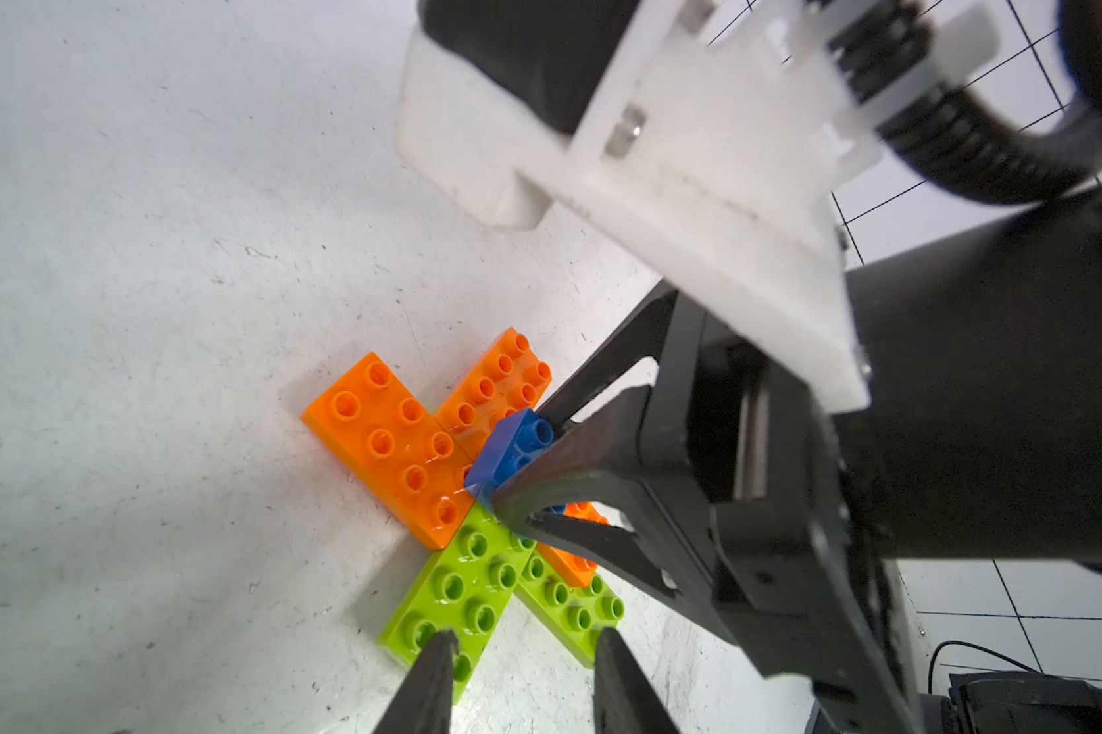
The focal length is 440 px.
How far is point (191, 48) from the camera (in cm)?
16.6
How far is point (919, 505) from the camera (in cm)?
7.3
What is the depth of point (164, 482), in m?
0.124
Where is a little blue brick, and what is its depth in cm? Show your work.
Position in the image: (513, 452)
Endpoints: (473, 495), (539, 416)
Size in pixels = √((539 − 473)² + (495 − 416)²) = 103 px
Real size ≈ 3.4 cm
Depth = focal length × real size ÷ size in pixels = 440 × 3.4 ÷ 103 = 14.5 cm
